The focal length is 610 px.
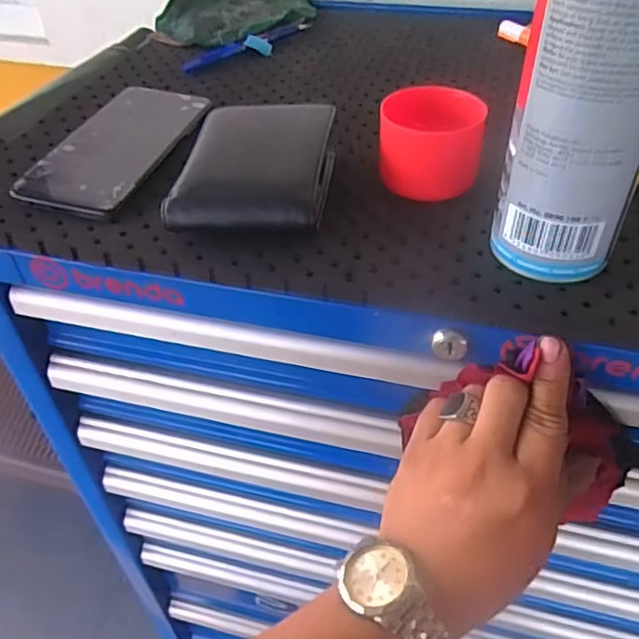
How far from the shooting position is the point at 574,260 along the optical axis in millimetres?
315

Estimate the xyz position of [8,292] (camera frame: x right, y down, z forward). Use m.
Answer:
(-0.215, -0.019, 0.420)

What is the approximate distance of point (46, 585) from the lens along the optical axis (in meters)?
1.161

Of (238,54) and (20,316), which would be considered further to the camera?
(238,54)

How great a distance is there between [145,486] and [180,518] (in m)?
0.070

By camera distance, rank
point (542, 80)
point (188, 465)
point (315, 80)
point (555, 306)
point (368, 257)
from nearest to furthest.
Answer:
point (542, 80)
point (555, 306)
point (368, 257)
point (315, 80)
point (188, 465)

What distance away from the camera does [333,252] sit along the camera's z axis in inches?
13.72

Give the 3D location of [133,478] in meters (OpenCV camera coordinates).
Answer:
(-0.185, 0.158, 0.604)

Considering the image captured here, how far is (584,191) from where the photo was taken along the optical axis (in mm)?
290

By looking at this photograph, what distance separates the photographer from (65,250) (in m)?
0.365

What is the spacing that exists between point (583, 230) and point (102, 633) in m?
1.180

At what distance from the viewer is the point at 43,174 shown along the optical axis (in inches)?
15.84

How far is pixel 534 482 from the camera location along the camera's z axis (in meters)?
0.297

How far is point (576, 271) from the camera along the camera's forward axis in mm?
320

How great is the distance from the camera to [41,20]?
2.703ft

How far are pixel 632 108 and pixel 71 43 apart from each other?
0.790 meters

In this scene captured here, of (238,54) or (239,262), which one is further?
(238,54)

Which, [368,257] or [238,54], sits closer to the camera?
[368,257]

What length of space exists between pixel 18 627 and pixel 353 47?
1.159 m

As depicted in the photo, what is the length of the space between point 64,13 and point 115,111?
453 millimetres

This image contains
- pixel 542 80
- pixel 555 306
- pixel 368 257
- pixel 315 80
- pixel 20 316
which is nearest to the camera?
pixel 542 80

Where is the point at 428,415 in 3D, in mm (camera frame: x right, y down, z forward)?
(61, 54, 343)

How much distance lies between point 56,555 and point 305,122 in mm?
1113
